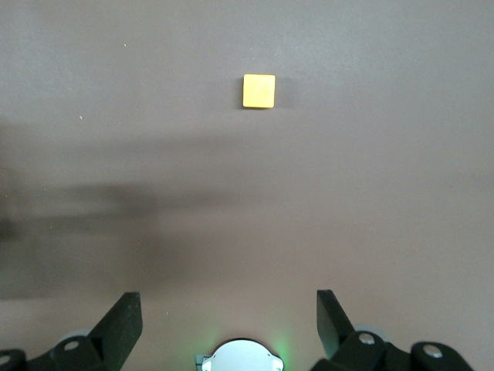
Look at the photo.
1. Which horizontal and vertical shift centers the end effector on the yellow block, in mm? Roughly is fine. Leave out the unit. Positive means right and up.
(+28, +182)
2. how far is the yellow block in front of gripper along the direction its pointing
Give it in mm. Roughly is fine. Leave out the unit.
327
